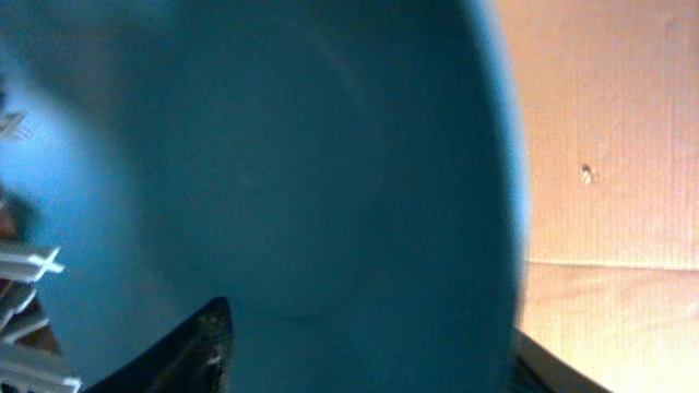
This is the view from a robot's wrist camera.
Question: What distance separates the spot at pixel [523, 119] from the camera?
Answer: Around 44.2 centimetres

Question: From the camera, how far is the spot at pixel [581, 283]?
Answer: Around 43.1 centimetres

Question: Work out how far the spot at pixel [623, 217] is from the camera's viewpoint.
Answer: Around 40.9 centimetres

Question: which of the spot at pixel [33, 193] and the spot at pixel [543, 63] does the camera see from farther away
Answer: The spot at pixel [543, 63]

Question: What's the distance to the spot at pixel [666, 159] from the camera position?
Answer: Around 39.0 centimetres

Question: I want to know how far the spot at pixel [680, 85] is from the camera.
Answer: Around 38.1 centimetres

